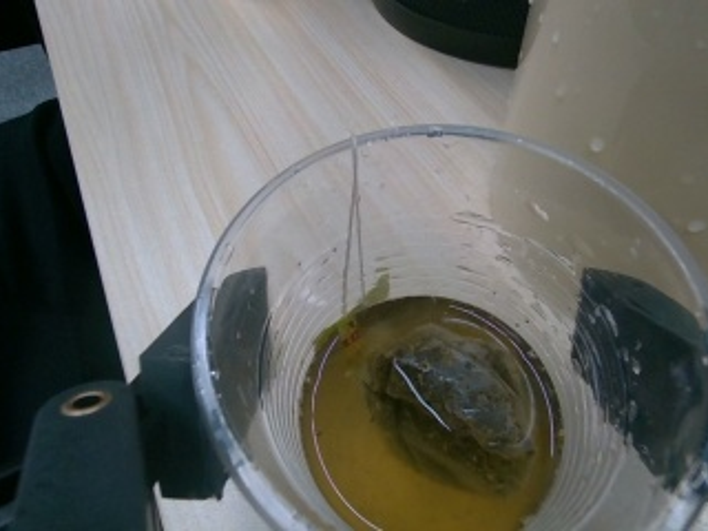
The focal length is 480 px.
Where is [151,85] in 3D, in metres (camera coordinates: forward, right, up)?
(0.254, -0.105, 0.094)

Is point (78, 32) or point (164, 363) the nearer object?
point (164, 363)

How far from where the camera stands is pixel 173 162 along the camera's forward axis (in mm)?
220

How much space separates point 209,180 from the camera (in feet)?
0.694

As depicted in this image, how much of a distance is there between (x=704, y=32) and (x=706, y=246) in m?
0.051

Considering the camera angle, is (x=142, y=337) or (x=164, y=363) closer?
(x=164, y=363)

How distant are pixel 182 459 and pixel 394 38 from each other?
25.5 centimetres

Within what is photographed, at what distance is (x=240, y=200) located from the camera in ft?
0.668

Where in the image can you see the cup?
(443, 222)

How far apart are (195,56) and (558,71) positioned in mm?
216

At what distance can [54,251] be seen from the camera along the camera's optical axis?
0.286m

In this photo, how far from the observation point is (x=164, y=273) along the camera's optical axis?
185 mm

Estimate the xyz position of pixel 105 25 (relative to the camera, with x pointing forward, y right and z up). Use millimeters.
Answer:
(291, -147, 142)

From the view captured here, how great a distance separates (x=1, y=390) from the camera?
232 mm

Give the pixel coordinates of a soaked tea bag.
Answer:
[454,403]

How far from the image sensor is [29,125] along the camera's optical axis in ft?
1.172

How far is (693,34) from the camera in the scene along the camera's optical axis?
80mm

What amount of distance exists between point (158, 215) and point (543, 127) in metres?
0.152

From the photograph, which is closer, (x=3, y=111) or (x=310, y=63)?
(x=310, y=63)
